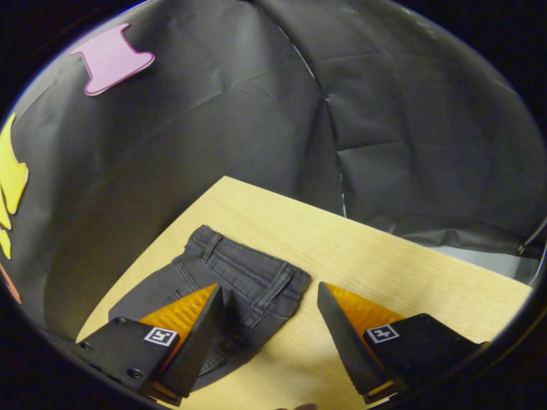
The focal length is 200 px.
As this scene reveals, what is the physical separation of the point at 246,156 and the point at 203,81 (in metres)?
0.249

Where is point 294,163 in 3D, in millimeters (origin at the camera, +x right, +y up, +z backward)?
(57, 127, -508)

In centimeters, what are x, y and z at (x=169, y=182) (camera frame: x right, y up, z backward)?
(-23.5, 5.8, -38.6)

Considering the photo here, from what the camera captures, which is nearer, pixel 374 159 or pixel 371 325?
pixel 371 325

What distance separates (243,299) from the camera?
15.6cm

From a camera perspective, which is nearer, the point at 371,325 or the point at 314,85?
the point at 371,325

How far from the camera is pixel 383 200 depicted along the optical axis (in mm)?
705

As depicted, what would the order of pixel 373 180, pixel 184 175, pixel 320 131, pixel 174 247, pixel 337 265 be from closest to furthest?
pixel 337 265 → pixel 174 247 → pixel 184 175 → pixel 320 131 → pixel 373 180

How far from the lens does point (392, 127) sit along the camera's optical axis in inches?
19.17

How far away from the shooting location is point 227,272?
7.42 inches

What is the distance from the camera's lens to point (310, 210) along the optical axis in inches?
8.83

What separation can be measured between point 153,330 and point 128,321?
0.69 inches

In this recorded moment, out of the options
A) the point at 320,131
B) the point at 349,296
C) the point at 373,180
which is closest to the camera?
the point at 349,296

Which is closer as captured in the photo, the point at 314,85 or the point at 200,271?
the point at 200,271

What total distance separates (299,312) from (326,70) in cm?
65.5

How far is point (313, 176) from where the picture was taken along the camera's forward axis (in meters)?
0.590

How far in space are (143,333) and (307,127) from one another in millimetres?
563

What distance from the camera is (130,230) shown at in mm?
347

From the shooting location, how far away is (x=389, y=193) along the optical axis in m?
0.672

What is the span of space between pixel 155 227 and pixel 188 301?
0.358 metres

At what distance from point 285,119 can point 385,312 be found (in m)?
0.505

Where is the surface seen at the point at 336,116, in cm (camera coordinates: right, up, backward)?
(20.7, 32.8, -53.9)

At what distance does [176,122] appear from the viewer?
1.147 feet
